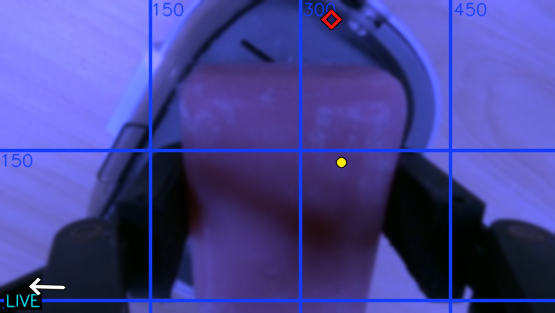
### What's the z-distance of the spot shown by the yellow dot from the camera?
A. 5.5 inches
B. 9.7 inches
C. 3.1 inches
C

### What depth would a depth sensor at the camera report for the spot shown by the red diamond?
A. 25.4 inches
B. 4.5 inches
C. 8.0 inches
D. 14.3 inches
B

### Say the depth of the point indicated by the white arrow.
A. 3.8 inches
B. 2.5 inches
B

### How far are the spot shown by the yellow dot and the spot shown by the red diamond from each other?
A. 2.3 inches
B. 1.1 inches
A

